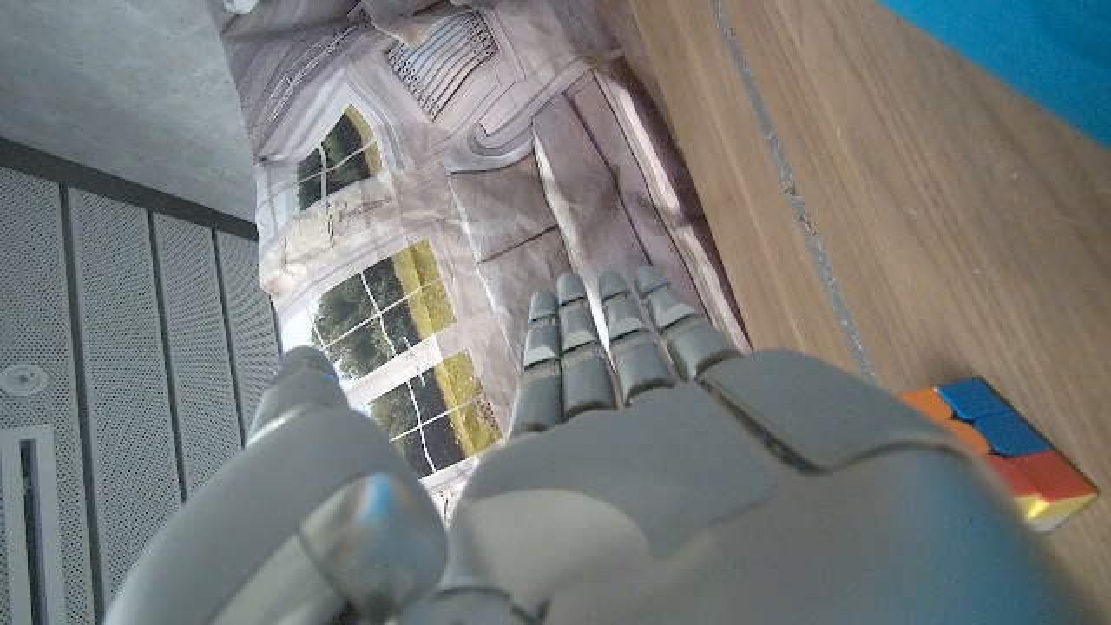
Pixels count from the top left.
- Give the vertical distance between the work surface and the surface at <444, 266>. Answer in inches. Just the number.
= 16.3
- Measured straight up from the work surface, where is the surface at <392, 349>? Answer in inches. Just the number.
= 21.2
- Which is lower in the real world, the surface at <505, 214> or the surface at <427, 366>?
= surface at <505, 214>
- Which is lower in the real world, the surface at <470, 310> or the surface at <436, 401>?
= surface at <470, 310>
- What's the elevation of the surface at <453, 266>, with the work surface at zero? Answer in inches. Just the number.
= 15.8
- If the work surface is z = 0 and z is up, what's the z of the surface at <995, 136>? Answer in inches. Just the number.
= 0.0
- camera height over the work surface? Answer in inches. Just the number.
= 6.2
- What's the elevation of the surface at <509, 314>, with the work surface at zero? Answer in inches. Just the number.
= 13.0
